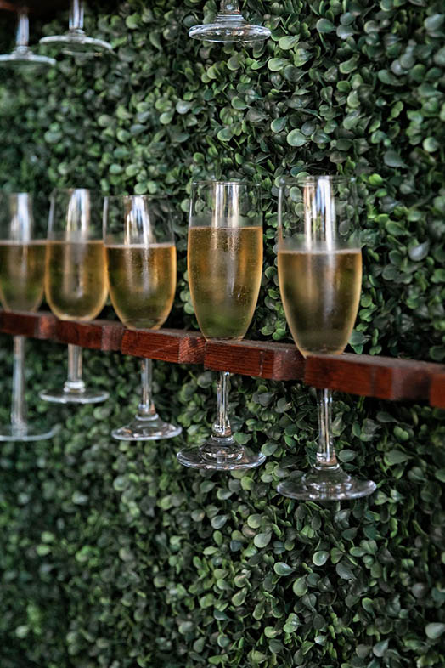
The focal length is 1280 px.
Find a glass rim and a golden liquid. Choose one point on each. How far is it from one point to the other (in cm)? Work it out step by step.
Glass rim: at (316, 178), depth ≈ 78.4 cm
Golden liquid: at (224, 278), depth ≈ 83.4 cm
Gap in the image plane ≈ 8.1 cm
Depth gap = 83.4 - 78.4 = 5.0 cm
Distance = sqrt(gap in the image plane^2 + depth gap^2) = sqrt(8.1^2 + 5.0^2) = 9.5 cm
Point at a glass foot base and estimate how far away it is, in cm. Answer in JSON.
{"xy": [326, 486], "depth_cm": 80.4}
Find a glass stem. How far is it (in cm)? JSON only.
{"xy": [19, 385], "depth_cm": 113.4}
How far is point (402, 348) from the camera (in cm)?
81.9
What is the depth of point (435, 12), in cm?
79.0
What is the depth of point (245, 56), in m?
0.908
